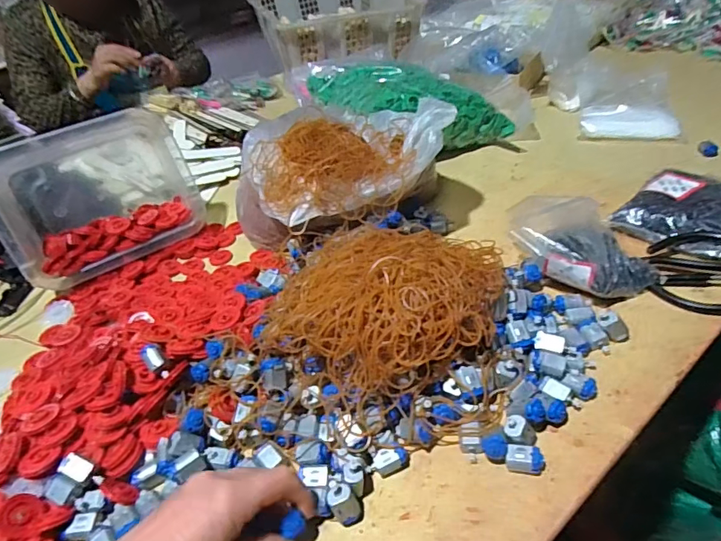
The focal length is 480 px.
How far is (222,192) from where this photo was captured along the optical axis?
824 mm

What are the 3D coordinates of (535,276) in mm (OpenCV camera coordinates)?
(189, 7, 514)

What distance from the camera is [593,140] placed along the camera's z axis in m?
0.796

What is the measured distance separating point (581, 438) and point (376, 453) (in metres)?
0.167

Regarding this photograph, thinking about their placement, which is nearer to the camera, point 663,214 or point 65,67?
point 663,214

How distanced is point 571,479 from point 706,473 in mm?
331

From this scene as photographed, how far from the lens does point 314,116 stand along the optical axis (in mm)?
638

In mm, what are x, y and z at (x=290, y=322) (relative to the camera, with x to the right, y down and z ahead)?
(-63, 47, 438)

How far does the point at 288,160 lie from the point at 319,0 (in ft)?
3.236

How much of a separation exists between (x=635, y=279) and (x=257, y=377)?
395 mm

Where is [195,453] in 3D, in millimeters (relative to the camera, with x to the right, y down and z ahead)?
(-138, 153, 406)

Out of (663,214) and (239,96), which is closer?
(663,214)

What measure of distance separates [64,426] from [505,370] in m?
0.392

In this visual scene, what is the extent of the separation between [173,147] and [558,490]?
0.608 meters

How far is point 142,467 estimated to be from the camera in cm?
41.6

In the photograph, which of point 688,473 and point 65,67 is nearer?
point 688,473

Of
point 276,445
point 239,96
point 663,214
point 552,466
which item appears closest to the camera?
point 552,466

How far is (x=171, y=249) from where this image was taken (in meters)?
0.681

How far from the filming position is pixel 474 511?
0.361 meters

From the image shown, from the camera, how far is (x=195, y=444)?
416 mm

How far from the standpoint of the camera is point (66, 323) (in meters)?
0.593

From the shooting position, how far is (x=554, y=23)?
2.775ft

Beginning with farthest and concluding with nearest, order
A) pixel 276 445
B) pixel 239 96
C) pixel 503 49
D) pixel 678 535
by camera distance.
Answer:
pixel 239 96
pixel 503 49
pixel 678 535
pixel 276 445
